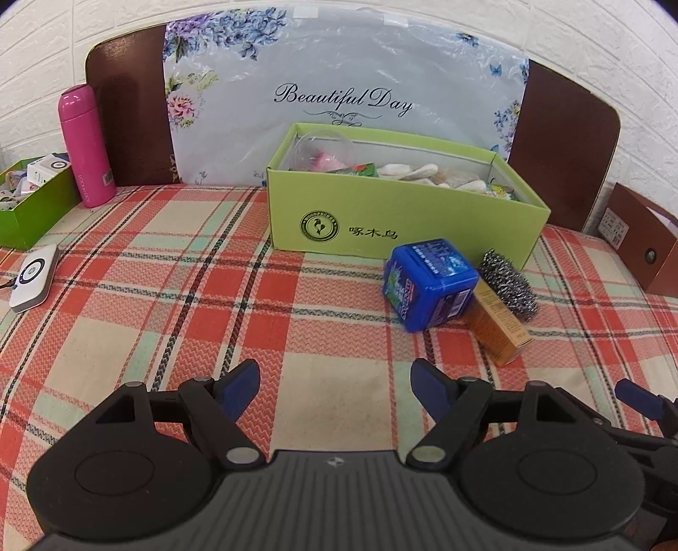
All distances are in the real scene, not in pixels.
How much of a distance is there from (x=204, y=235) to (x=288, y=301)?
13.7 centimetres

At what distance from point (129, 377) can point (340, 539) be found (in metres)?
0.229

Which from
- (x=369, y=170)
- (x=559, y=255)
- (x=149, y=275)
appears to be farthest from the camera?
(x=559, y=255)

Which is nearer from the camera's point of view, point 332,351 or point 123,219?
point 332,351

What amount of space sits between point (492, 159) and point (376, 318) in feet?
0.983

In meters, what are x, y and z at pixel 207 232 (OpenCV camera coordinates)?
(-0.143, -0.062, 0.330)

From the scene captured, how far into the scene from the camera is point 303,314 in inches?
10.28

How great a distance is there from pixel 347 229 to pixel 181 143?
0.296 metres

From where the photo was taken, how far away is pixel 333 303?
0.891 ft

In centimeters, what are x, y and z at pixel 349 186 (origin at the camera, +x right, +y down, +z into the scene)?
(1.3, -8.6, 26.1)

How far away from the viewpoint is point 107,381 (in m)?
0.192

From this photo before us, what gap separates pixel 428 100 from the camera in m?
0.340

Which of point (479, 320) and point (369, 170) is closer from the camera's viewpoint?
point (479, 320)

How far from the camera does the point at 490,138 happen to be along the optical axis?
0.364 metres

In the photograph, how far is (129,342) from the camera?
0.722ft

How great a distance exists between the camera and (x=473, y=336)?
25.6cm

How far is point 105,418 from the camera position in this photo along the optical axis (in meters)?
0.066

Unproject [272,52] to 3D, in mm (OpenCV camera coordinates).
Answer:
(-77, -289, 305)

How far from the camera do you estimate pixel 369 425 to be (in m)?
0.196

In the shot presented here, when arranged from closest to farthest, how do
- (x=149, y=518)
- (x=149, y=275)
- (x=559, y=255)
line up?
(x=149, y=518) → (x=149, y=275) → (x=559, y=255)

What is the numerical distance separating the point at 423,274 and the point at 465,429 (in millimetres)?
170

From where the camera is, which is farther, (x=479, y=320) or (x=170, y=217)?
(x=170, y=217)

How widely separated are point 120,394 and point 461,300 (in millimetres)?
241
